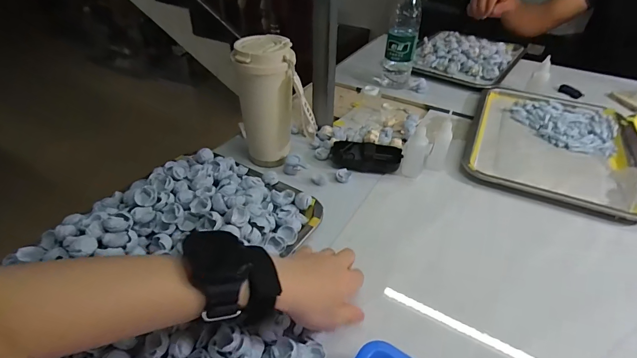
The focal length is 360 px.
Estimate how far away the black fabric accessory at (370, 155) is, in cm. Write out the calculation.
Endpoints: (330, 152), (402, 158)
Real size ≈ 11.7 cm
Size in the image = √((402 − 330)² + (158 − 152)²) = 72 px
Depth = focal length × real size / size in the image = 360 × 11.7 / 72 = 58.5 cm
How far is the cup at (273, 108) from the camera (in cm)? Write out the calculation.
Endpoints: (245, 36), (280, 165)
Real size ≈ 20.2 cm
Size in the image = √((280 − 245)² + (165 − 36)²) = 134 px
Depth = focal length × real size / size in the image = 360 × 20.2 / 134 = 54.3 cm
